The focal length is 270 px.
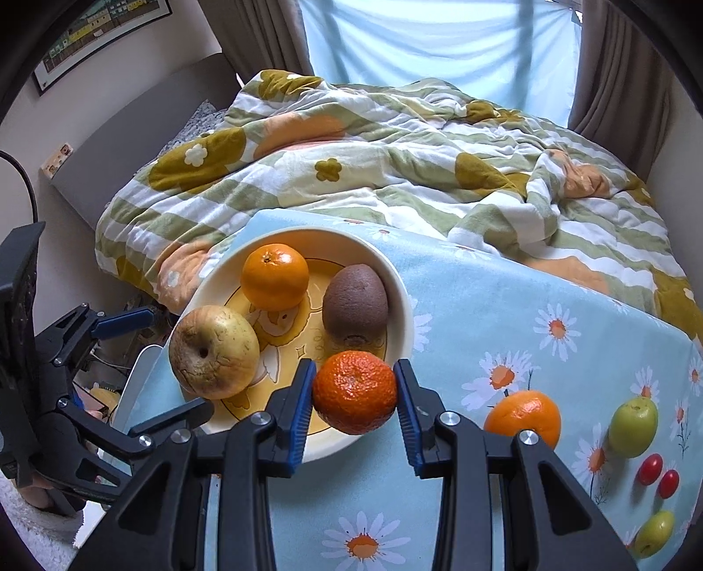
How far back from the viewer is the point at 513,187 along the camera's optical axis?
0.469 m

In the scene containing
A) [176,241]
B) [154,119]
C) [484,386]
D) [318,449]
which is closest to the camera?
[318,449]

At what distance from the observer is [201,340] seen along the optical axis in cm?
16.8

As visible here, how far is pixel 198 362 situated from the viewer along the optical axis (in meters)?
0.162

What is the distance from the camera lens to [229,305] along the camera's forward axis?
24.7cm

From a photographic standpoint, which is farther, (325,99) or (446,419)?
(325,99)

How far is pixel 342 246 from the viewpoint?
0.769 ft

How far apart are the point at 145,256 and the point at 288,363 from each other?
0.705 m

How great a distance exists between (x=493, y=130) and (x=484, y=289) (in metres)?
0.780

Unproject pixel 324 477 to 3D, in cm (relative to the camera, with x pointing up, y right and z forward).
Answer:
(-13.3, -2.0, 17.0)

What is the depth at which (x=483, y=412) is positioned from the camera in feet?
0.572

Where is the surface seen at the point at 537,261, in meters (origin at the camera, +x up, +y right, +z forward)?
(0.071, 0.343, 0.410)

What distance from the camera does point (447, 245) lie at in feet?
0.856

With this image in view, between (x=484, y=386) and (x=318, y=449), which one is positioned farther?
(x=484, y=386)

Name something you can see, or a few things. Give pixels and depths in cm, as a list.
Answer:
- mandarin [355,392]: 9.9 cm

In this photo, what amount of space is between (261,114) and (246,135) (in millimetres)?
203

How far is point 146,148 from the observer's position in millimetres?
764

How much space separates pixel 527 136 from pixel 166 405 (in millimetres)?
1044
